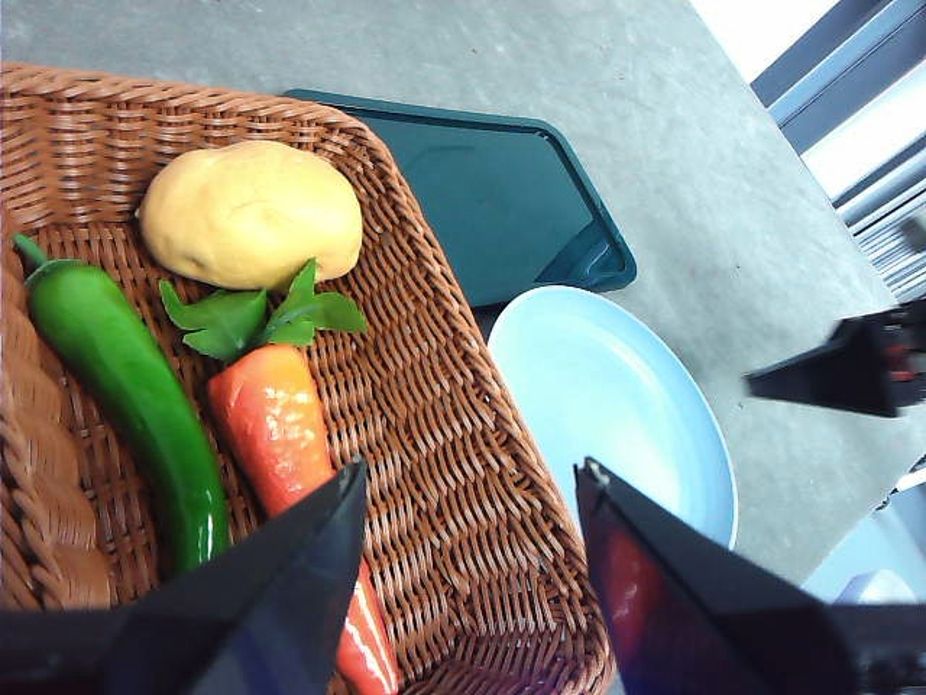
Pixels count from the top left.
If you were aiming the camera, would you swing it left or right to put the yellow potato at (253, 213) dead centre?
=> left
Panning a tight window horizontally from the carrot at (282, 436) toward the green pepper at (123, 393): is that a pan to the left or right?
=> left
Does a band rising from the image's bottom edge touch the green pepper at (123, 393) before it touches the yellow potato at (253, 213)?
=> yes
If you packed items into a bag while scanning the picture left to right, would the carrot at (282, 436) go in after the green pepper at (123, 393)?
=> yes
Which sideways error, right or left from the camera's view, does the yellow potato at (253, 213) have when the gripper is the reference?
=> left
